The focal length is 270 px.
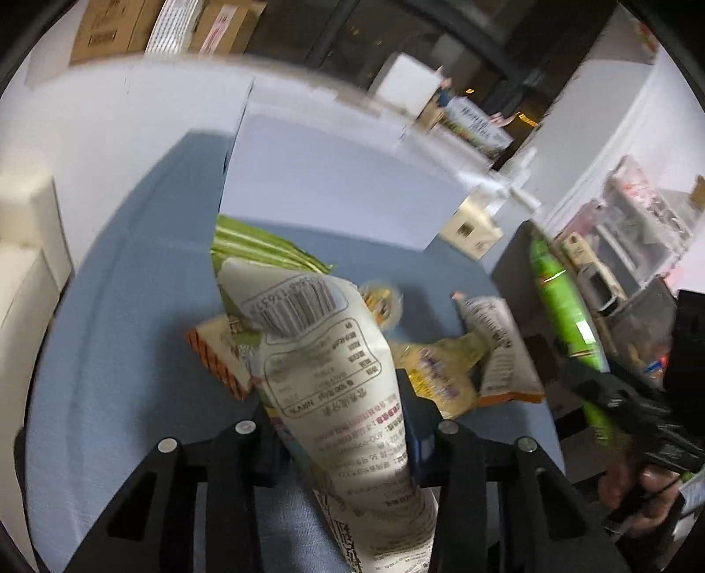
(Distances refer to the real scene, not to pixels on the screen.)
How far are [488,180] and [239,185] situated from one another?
398 millimetres

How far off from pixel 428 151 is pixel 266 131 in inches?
11.49

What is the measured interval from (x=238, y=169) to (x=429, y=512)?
276 mm

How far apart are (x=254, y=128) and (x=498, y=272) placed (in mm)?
866

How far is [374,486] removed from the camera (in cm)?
6.8

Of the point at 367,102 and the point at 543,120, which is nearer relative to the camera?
the point at 367,102

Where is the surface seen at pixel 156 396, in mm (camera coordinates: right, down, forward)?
(-116, 55, 129)

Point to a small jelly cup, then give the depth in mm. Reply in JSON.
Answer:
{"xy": [381, 300], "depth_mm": 235}

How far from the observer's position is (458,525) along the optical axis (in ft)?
0.131

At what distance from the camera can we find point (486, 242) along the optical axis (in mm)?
440

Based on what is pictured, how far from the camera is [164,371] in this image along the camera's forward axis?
14.0cm

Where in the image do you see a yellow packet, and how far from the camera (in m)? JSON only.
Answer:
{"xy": [436, 375], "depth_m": 0.215}

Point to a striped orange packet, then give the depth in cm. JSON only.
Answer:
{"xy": [216, 353], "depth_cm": 15.3}

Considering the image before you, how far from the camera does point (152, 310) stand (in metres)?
0.158

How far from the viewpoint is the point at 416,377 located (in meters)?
0.203

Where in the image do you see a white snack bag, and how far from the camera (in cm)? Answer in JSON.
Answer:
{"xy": [326, 366], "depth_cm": 7.2}

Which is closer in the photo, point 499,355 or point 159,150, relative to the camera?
point 499,355

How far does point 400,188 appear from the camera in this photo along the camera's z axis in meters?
0.280

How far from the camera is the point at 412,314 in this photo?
284 mm

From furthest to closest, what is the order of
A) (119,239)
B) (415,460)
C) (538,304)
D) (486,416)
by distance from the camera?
(538,304)
(486,416)
(119,239)
(415,460)

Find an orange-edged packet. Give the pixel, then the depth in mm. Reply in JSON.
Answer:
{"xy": [498, 348], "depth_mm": 251}

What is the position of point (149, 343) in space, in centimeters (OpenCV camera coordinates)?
(-13.2, 2.5, 14.4)
